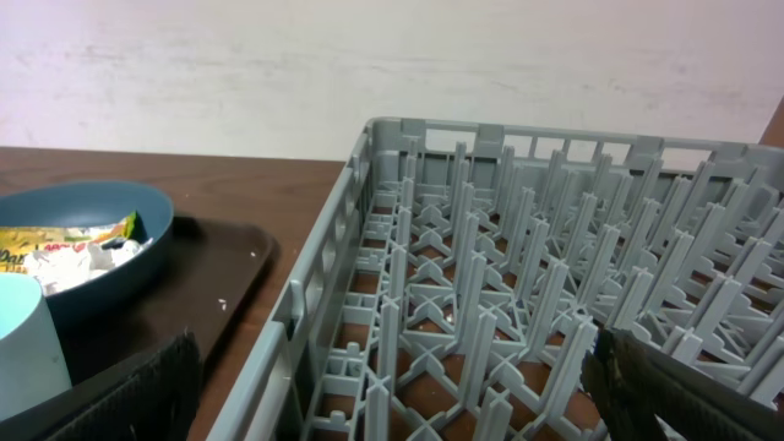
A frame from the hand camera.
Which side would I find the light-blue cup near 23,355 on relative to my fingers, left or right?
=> left
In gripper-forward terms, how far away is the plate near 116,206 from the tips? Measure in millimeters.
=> 305
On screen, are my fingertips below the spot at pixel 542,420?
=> No.
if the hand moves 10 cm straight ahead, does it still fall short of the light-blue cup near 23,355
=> No.
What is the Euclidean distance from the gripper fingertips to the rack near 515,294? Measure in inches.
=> 10.7
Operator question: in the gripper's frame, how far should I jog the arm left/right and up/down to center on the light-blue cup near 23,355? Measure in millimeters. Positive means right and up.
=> [-194, -82]
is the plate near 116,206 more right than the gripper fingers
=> No.
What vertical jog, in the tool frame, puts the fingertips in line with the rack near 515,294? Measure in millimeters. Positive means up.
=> -130
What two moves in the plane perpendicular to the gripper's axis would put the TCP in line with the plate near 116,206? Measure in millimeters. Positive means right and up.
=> [-285, -88]
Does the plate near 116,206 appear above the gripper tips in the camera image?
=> Yes.
